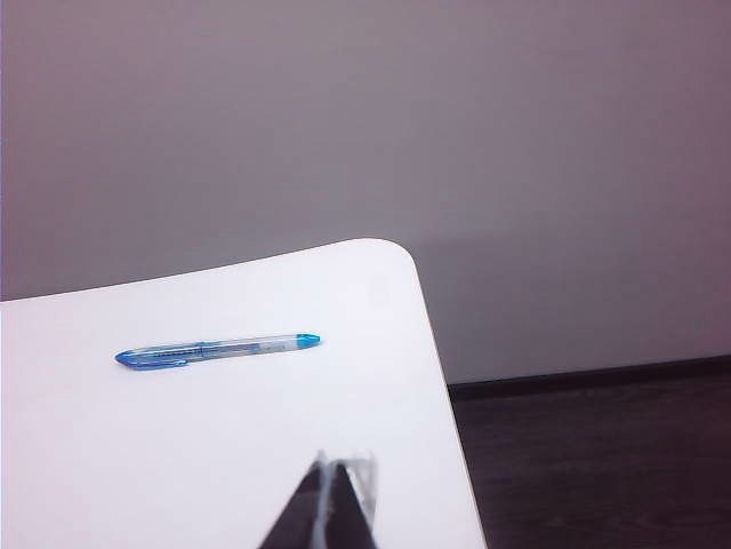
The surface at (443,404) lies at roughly 34.2cm from the camera.
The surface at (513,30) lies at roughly 68.7cm from the camera.
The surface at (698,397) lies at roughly 115.1cm from the camera.
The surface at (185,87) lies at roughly 70.5cm from the camera.
